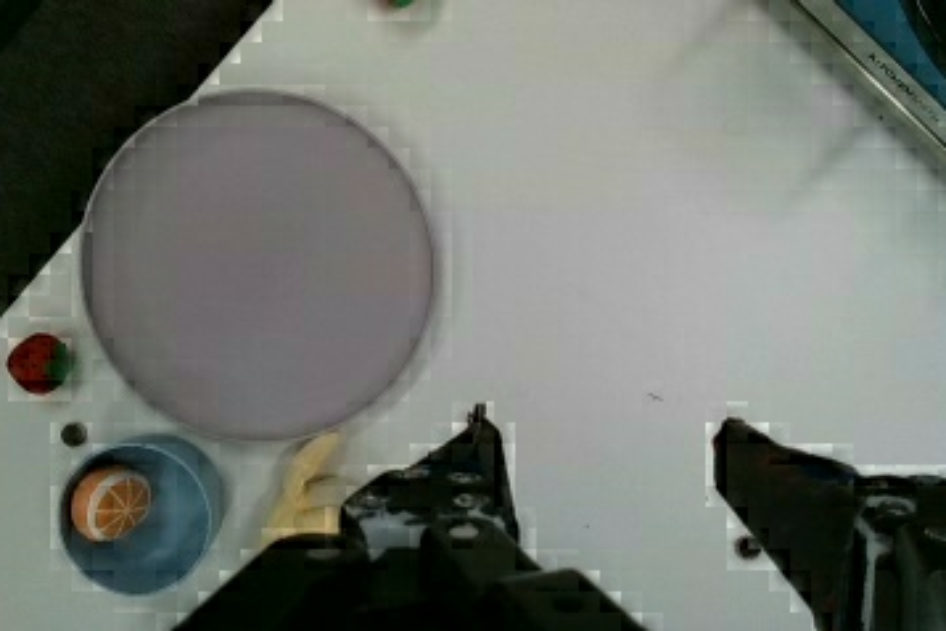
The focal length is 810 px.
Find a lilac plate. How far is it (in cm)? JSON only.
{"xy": [257, 265], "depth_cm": 53.5}
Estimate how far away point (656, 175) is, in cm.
55.7
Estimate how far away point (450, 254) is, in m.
0.547
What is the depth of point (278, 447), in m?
0.547
